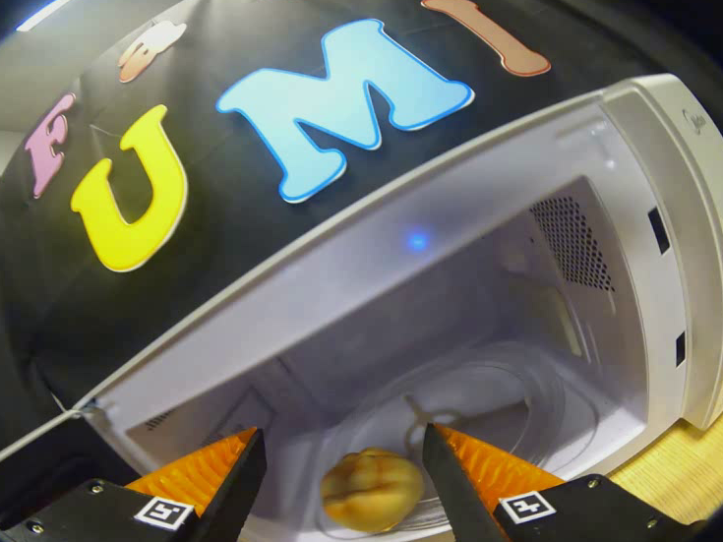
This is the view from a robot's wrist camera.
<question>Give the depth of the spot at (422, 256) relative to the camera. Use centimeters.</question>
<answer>10.3 centimeters</answer>
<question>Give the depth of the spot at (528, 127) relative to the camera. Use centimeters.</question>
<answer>9.8 centimeters</answer>
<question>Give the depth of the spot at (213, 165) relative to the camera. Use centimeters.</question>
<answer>45.8 centimeters</answer>
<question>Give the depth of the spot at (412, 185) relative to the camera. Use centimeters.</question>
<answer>10.1 centimeters</answer>
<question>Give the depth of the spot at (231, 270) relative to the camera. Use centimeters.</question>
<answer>47.2 centimeters</answer>
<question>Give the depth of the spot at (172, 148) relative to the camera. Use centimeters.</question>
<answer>45.9 centimeters</answer>
